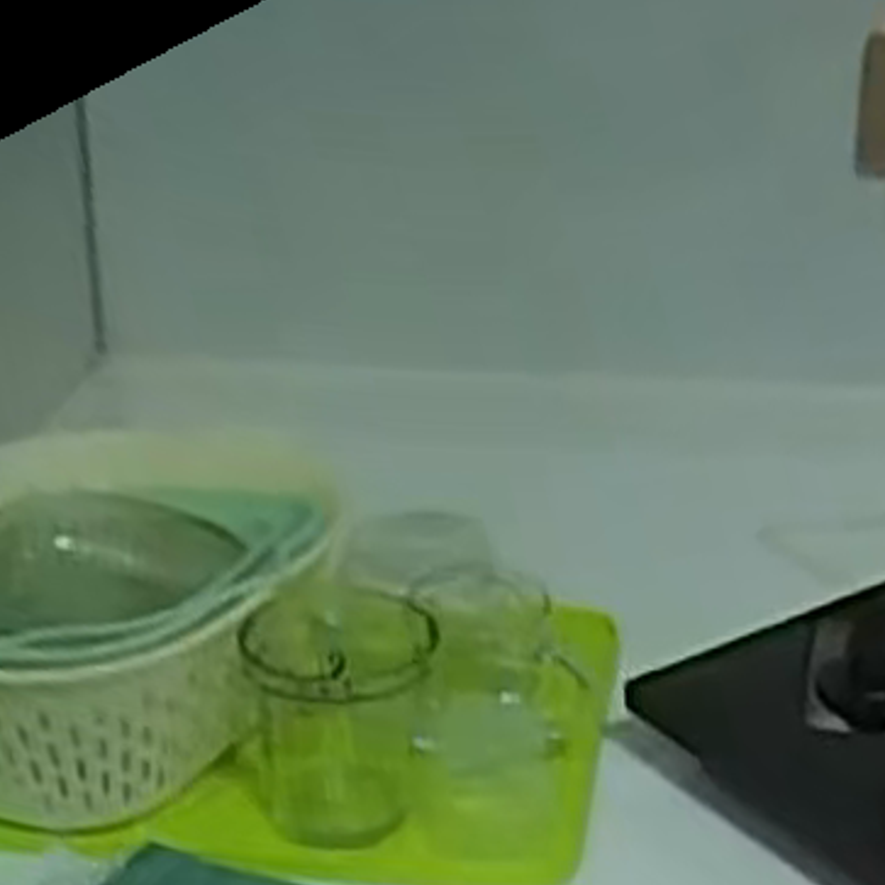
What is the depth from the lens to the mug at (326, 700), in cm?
81.7
